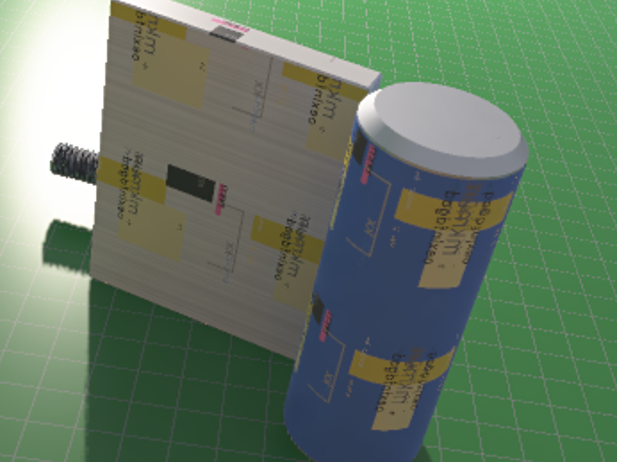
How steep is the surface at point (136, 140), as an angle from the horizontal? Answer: Around 90°
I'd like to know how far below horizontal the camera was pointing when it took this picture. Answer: Around 33°
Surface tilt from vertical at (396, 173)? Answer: Around 0°
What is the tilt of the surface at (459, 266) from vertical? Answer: Around 0°
